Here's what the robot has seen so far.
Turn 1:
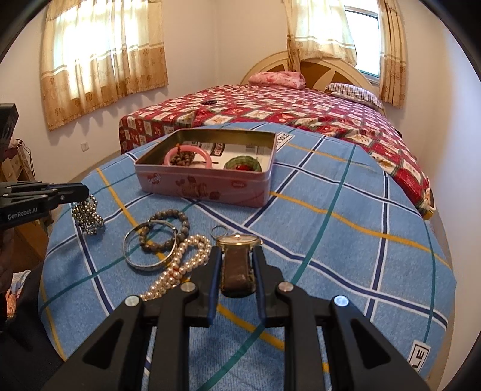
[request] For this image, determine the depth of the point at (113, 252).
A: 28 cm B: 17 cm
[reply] B
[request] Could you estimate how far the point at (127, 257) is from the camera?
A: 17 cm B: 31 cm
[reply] A
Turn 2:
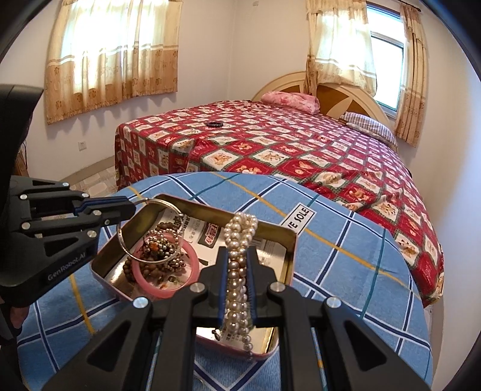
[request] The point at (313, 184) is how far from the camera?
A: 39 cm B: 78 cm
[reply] A
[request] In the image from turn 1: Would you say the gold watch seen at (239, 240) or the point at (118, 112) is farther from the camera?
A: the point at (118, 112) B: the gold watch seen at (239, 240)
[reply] A
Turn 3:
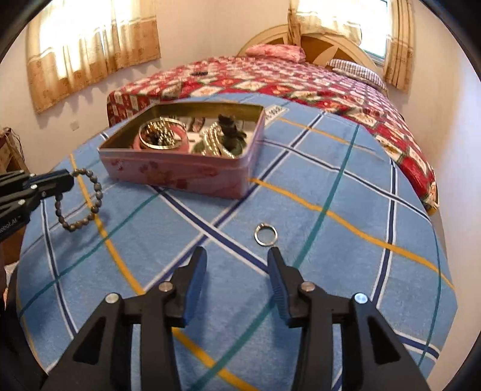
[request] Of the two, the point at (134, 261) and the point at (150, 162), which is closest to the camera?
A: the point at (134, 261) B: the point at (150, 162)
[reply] A
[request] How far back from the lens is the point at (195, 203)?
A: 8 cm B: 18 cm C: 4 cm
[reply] B
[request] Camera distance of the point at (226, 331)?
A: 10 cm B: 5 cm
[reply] A
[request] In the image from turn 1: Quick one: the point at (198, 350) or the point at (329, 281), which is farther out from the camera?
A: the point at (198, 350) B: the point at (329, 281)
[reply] B
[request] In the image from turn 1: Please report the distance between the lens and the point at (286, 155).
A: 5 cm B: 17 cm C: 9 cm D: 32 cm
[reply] D
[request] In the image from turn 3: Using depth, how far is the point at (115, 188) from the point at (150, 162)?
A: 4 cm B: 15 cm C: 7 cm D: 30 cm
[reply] C
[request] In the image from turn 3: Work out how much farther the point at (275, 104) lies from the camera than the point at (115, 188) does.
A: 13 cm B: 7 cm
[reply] A
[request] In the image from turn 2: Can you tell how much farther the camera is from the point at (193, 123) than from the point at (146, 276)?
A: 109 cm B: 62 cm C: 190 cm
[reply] B
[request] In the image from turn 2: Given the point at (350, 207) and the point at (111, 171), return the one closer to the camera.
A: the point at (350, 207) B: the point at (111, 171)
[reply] A
